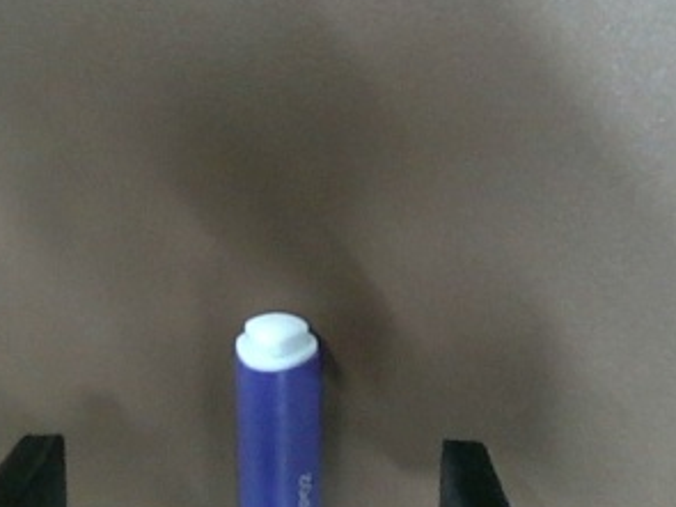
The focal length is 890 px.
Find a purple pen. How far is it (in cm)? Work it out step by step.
Position in the image: (278, 352)
Edge pixels: (239, 497), (319, 497)
Span in the image = 319 − 239 = 80 px
Actual span ≈ 1.5 cm
Depth = focal length × actual span ÷ span in the image = 890 × 1.5 ÷ 80 = 16.7 cm
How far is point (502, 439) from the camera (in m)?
0.17
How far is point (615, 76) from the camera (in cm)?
15.0
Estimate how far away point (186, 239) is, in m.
0.17
